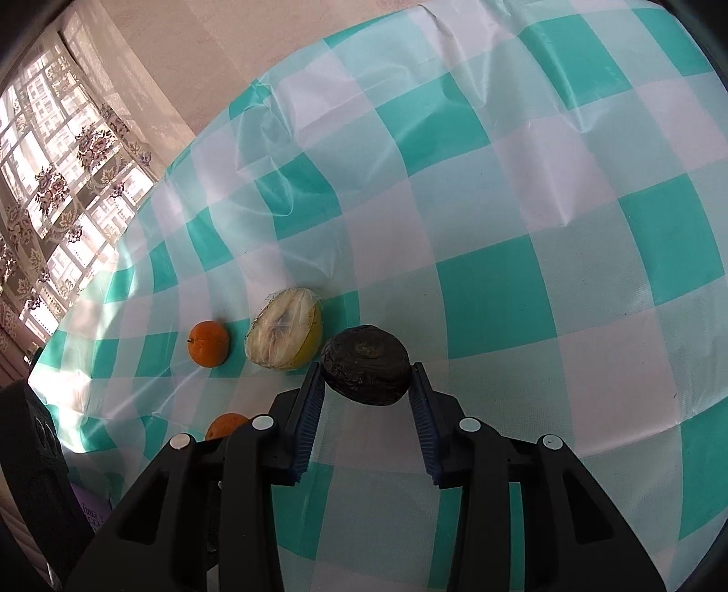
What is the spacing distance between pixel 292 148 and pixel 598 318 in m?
0.215

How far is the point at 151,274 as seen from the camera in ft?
0.954

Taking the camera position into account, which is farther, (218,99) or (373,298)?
(218,99)

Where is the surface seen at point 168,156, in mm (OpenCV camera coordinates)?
(-672, -493, 677)

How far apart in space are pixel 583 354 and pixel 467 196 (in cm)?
10.4

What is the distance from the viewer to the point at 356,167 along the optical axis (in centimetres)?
17.6

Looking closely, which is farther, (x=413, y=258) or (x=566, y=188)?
(x=413, y=258)

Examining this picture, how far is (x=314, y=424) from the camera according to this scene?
0.093 meters

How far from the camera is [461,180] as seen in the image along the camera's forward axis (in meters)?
0.145

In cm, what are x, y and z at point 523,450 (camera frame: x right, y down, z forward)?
(4.8, 4.6, 6.8)

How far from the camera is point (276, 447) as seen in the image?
0.070 m

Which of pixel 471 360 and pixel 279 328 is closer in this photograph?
pixel 471 360

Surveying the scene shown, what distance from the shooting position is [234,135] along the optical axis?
17.4 centimetres

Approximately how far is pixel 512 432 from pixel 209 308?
283 millimetres

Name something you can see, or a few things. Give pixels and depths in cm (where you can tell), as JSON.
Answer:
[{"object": "curtained window", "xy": [54, 181]}, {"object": "checked tablecloth", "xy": [500, 227], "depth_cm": 13.6}, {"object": "dark wrinkled fruit", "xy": [365, 371], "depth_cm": 10.7}, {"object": "halved fruit", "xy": [285, 334], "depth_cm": 17.0}]

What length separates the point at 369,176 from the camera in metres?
0.176

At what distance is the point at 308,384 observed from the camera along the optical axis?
0.100 m

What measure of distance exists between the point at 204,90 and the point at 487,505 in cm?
90.3
